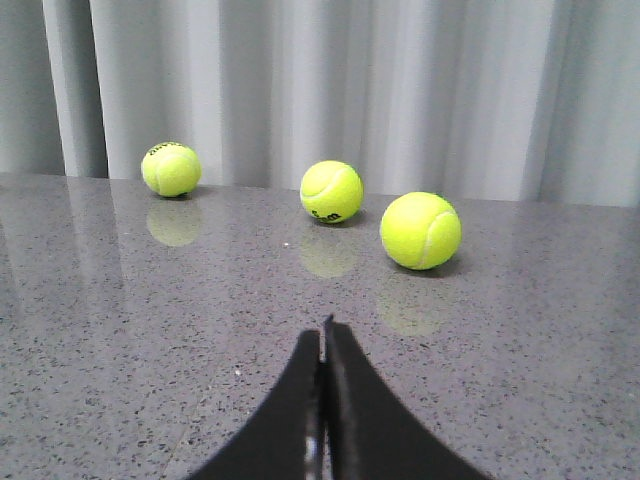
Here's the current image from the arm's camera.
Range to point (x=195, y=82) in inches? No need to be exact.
25in
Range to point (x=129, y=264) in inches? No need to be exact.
16in
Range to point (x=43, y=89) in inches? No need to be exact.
27in
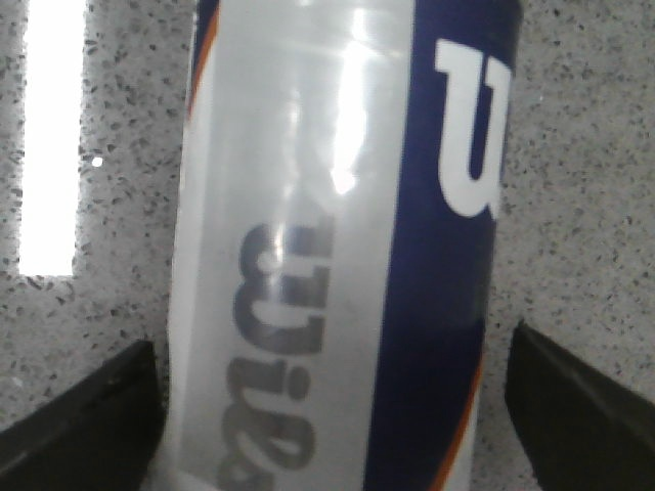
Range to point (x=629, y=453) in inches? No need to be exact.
3in
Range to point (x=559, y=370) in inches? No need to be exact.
4in
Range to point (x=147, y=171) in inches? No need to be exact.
6in
